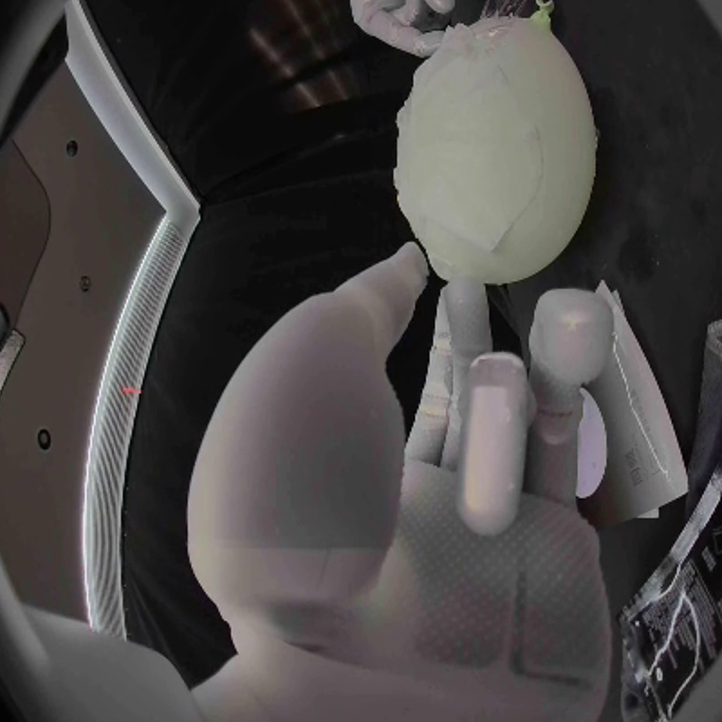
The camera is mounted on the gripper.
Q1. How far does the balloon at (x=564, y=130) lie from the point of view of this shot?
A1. About 8.1 cm.

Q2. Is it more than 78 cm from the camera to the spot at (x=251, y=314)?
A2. Yes.

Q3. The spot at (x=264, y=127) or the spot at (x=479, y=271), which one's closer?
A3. The spot at (x=479, y=271).

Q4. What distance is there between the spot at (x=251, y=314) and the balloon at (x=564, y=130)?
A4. About 110.0 cm.

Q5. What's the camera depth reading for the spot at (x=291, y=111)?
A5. About 112.2 cm.

